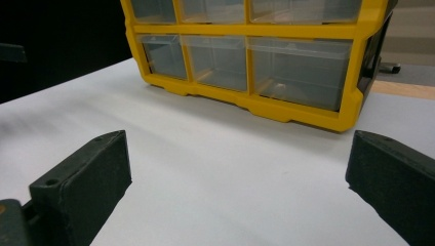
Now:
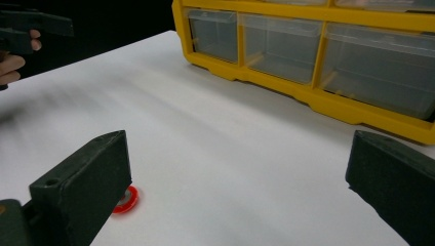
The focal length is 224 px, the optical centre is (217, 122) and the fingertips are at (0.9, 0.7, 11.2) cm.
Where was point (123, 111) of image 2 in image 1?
[82, 132]
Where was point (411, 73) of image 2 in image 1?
[318, 73]
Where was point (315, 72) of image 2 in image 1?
[248, 80]
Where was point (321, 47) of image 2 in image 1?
[248, 58]
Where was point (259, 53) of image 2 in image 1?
[207, 70]
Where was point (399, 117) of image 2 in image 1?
[317, 111]
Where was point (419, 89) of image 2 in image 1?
[326, 86]
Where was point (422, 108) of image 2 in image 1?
[331, 101]
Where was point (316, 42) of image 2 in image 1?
[244, 54]
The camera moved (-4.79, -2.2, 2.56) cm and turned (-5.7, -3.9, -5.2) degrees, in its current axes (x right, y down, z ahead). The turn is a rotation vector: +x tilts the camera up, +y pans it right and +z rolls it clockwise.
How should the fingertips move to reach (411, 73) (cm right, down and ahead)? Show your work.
In image 1: (318, 73)
Lens distortion: small
Without the rotation = (318, 73) rotated by (5.7, 3.9, 5.2) degrees = (345, 58)
Disparity in x = 345 − 411 = -66 px
Pixels from centre = 345 − 217 = 128 px
Depth = (focal length × move right − pixels from centre × move ahead) / disparity = (224 × (-4.79) − 128 × 2.56) / (-66) = (-1072.96 − 327.68) / (-66) = -1400.64 / (-66) = 21.2 cm
Right of the camera ≈ 18.7 cm
Down from the camera ≈ -4.7 cm
From the fingertips = (right, down, depth) − fingertips = (18.7, -4.7, 21.2) − (0.9, 0.7, 11.2) = (17.8, -5.4, 10.0) cm
If I closed now, would that point be between the fingertips? no
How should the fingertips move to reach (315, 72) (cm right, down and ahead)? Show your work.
In image 1: (248, 80)
Lens distortion: small
Without the rotation = (248, 80) rotated by (5.7, 3.9, 5.2) degrees = (270, 60)
Disparity in x = 270 − 315 = -45 px
Pixels from centre = 270 − 217 = 53 px
Depth = (focal length × move right − pixels from centre × move ahead) / disparity = (224 × (-4.79) − 53 × 2.56) / (-45) = (-1072.96 − 135.68) / (-45) = -1208.64 / (-45) = 26.9 cm
Right of the camera ≈ 11.9 cm
Down from the camera ≈ -6.1 cm
From the fingertips = (right, down, depth) − fingertips = (11.9, -6.1, 26.9) − (0.9, 0.7, 11.2) = (11.0, -6.8, 15.7) cm
If I closed now, would that point be between the fingertips? no
